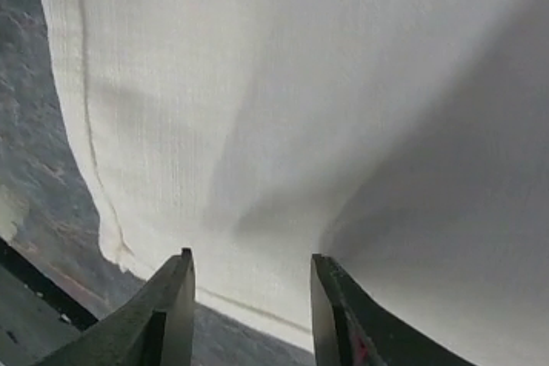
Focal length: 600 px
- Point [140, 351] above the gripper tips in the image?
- No.
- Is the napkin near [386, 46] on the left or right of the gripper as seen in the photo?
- Right.
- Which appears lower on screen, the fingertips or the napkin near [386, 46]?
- The fingertips.
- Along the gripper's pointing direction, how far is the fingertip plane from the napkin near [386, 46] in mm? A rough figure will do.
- 11 mm.
